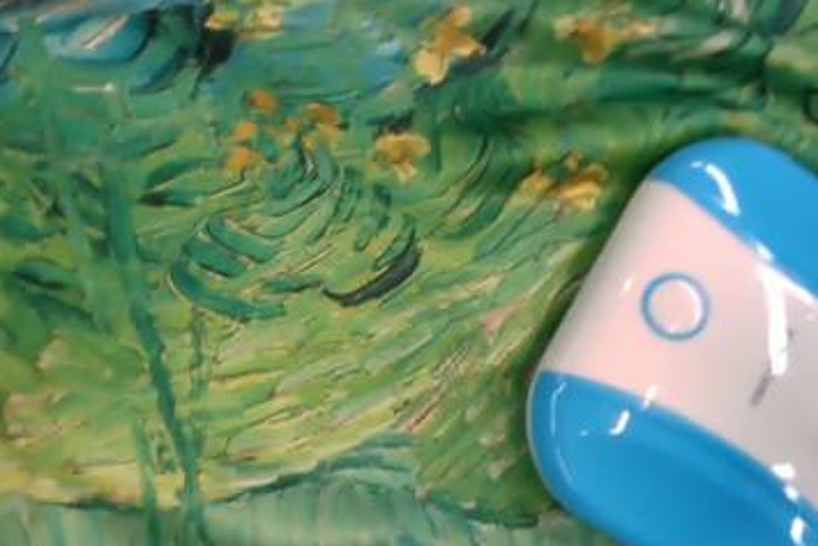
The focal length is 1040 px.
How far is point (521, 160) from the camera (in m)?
0.417
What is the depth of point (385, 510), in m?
0.400
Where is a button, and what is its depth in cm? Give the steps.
Position in the image: (676, 300)
Edges: (676, 273), (676, 339)
Size in pixels = 339 - 273 = 66 px
Actual size ≈ 2.6 cm
Depth = focal length * actual size / size in pixels = 1040 * 2.6 / 66 = 41.0 cm
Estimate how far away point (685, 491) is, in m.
0.403
